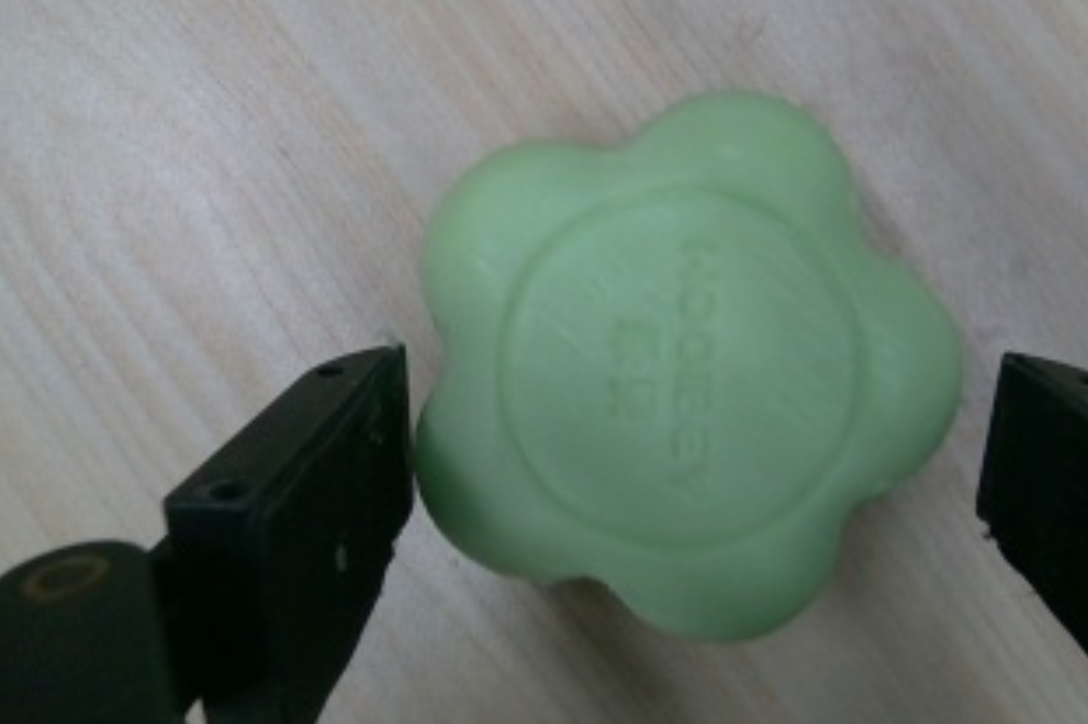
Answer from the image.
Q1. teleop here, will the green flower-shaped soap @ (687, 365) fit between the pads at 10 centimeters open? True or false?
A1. True.

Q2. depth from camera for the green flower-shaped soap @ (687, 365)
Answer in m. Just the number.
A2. 0.080

